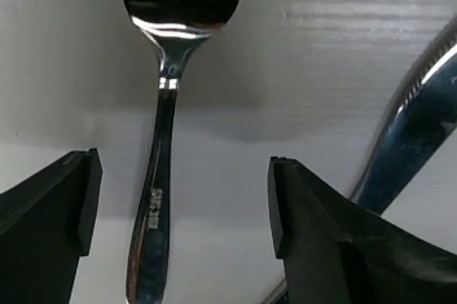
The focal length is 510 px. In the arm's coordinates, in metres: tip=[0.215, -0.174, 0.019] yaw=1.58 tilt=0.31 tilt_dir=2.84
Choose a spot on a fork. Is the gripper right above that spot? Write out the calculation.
Fork: at (179, 7)
Going straight down, the gripper lands at: (178, 143)
Error right in the image ≈ 0.000 m
Error up in the image ≈ 0.050 m
Image right, in the arm's axes = (cos(yaw), sin(yaw)) = (cos(1.58), sin(1.58)) = (-0.009, 1.000)
Image up, in the arm's axes = (-sin(yaw), cos(yaw)) = (-1.000, -0.009)
Move = error right × image right + error up × image up = 0.000 × (-0.009, 1.000) + 0.050 × (-1.000, -0.009) = (-0.050, 0.000) m
New position = tip + move = (0.215, -0.174) + (-0.050, 0.000) = (0.165, -0.174) m
Distance to move = √((-0.050)² + 0.000²) = 0.050 m
Lined up (within 0.02 m)? 0.050 ≥ 0.02, so no
